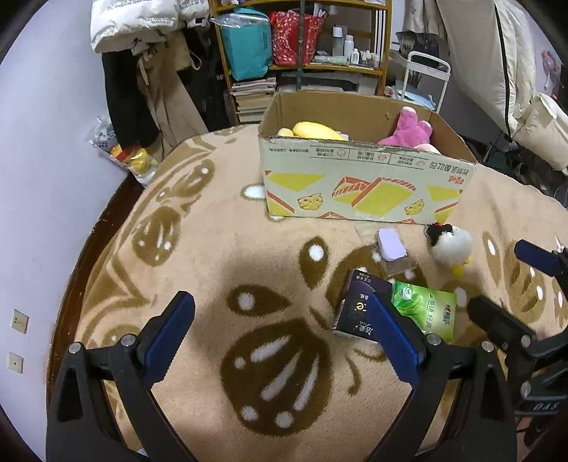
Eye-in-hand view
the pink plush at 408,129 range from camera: 24.3 cm
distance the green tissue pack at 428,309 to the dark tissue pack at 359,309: 7.0 cm
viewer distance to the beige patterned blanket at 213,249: 25.2 cm
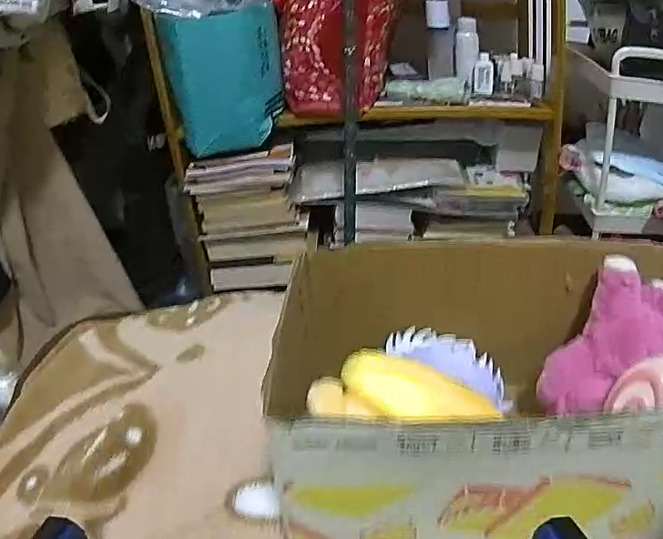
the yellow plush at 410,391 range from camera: 23.0 cm
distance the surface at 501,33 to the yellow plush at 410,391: 105.1 cm
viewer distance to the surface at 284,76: 91.9 cm
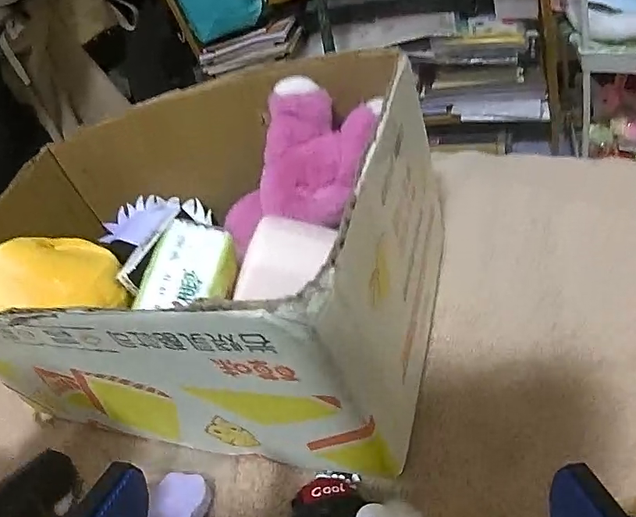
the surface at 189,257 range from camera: 16.8 cm
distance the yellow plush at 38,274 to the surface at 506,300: 22.7 cm
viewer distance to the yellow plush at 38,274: 20.6 cm
